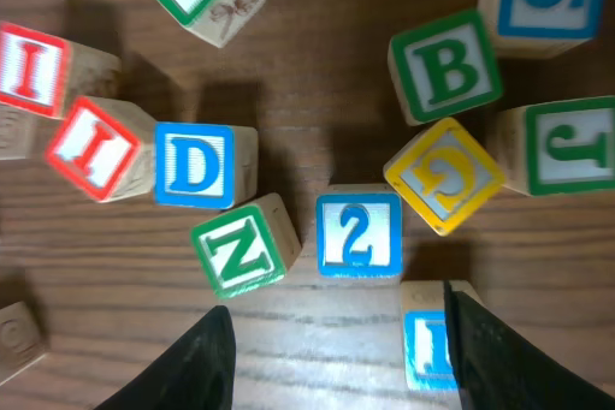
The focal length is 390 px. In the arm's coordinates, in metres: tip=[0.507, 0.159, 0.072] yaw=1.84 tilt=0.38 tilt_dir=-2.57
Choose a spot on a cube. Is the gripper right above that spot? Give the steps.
Cube: pixel (246, 243)
Spot straight below the gripper: (344, 281)
Offset right in the picture ≈ -0.036 m
Offset up in the picture ≈ 0.013 m
Picture right, in the arm's axes = (cos(yaw), sin(yaw)) = (cos(1.84), sin(1.84)) = (-0.266, 0.964)
Picture up, in the arm's axes = (-sin(yaw), cos(yaw)) = (-0.964, -0.266)
Move = offset right × picture right + offset up × picture up = -0.036 × (-0.266, 0.964) + 0.013 × (-0.964, -0.266) = (-0.003, -0.038) m
Goal = tip + move = (0.507, 0.159) + (-0.003, -0.038) = (0.504, 0.121) m
Distance to move = √((-0.003)² + (-0.038)²) = 0.038 m
Lined up (within 0.02 m)? 0.038 ≥ 0.02, so no
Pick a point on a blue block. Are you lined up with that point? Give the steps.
Blue block: pixel (532, 9)
Spot straight below the gripper: (344, 281)
Offset right in the picture ≈ 0.058 m
Offset up in the picture ≈ 0.091 m
Picture right, in the arm's axes = (cos(yaw), sin(yaw)) = (cos(1.84), sin(1.84)) = (-0.266, 0.964)
Picture up, in the arm's axes = (-sin(yaw), cos(yaw)) = (-0.964, -0.266)
Move = offset right × picture right + offset up × picture up = 0.058 × (-0.266, 0.964) + 0.091 × (-0.964, -0.266) = (-0.103, 0.032) m
Goal = tip + move = (0.507, 0.159) + (-0.103, 0.032) = (0.404, 0.191) m
Distance to move = √((-0.103)² + 0.032²) = 0.108 m
Lined up (within 0.02 m)? 0.108 ≥ 0.02, so no
